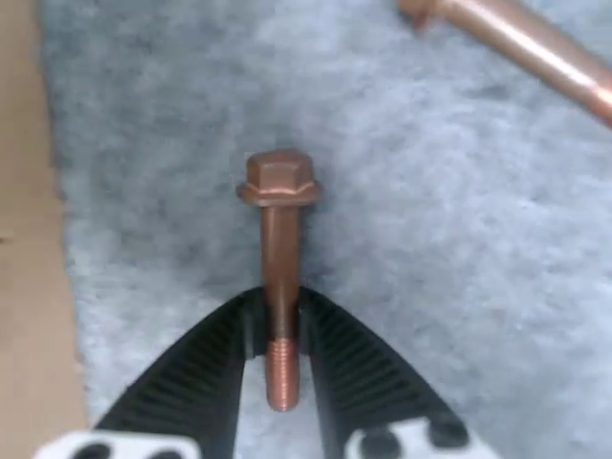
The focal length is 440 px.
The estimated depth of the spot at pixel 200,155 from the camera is 106 mm.
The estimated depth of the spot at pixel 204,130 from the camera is 103 mm.
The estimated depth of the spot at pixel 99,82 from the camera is 101 mm.
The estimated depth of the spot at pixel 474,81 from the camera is 95 mm.
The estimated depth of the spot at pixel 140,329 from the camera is 125 mm.
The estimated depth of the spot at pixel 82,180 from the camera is 110 mm.
